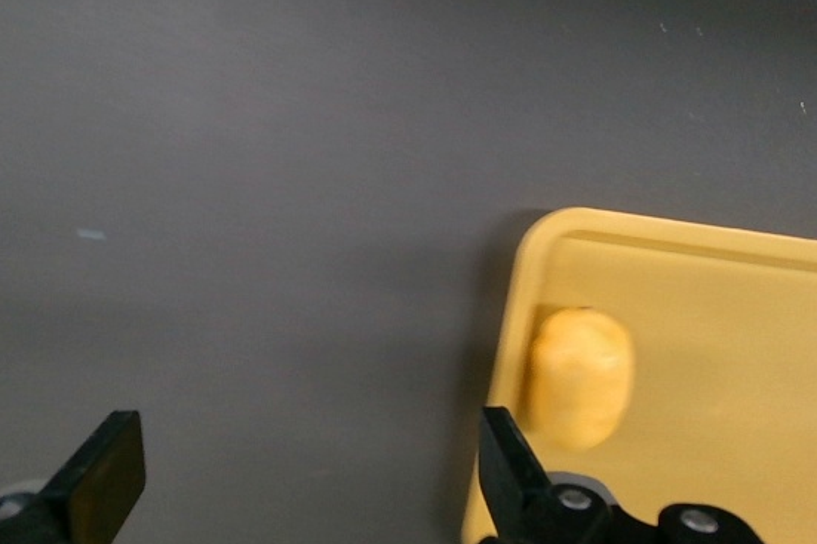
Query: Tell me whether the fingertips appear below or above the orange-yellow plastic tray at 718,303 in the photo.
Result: below
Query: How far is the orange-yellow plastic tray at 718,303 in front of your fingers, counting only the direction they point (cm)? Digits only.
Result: 21.6
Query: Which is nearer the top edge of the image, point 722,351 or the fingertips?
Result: point 722,351
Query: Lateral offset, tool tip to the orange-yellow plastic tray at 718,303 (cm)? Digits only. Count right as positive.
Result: +25.6
